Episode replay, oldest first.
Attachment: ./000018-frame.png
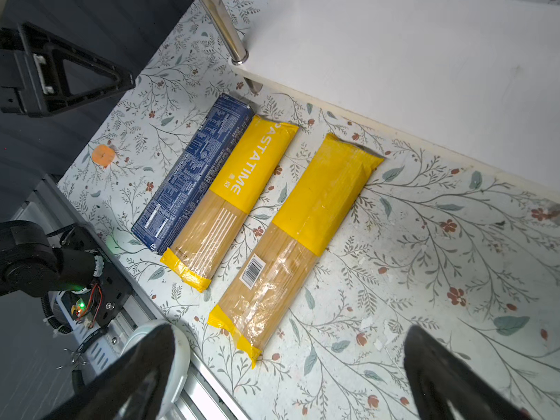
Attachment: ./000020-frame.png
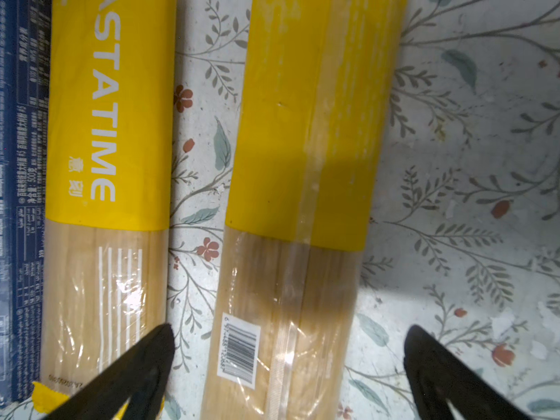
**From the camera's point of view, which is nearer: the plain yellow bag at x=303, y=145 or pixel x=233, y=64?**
the plain yellow bag at x=303, y=145

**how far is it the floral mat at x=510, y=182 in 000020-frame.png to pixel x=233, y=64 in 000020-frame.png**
0.176m

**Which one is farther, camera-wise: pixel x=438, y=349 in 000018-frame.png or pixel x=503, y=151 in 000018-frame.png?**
pixel x=503, y=151 in 000018-frame.png

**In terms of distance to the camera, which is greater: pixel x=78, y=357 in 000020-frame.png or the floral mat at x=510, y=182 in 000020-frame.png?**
pixel x=78, y=357 in 000020-frame.png

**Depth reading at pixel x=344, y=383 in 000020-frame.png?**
0.153m

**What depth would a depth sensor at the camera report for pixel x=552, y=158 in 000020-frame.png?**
0.121m

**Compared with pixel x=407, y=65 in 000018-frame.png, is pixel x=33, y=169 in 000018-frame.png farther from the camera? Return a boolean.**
true

